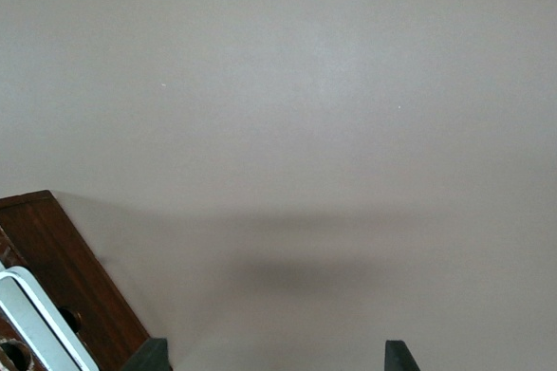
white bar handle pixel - (x=43, y=326)
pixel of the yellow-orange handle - Not found
